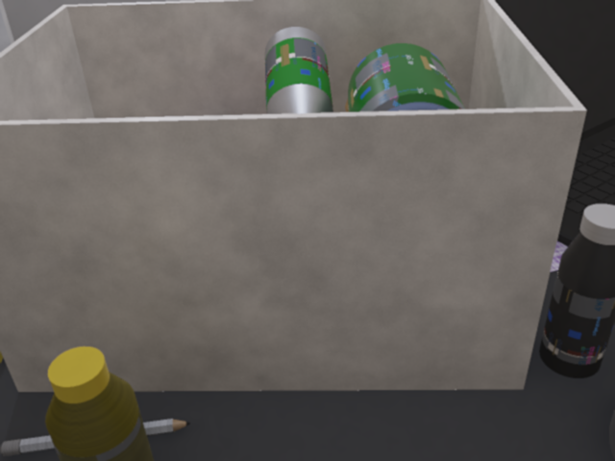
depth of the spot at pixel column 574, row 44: 28.8 inches, roughly.
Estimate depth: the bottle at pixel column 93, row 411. 13.5 inches from the camera.
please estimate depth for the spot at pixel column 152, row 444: Its depth is about 17.1 inches.
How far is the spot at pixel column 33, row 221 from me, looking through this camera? It's roughly 15.3 inches from the lens.
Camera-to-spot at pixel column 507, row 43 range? Looks like 18.5 inches.
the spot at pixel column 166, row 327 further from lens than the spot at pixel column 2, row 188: yes
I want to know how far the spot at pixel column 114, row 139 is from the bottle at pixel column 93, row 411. Roughly 6.0 inches in a straight line.
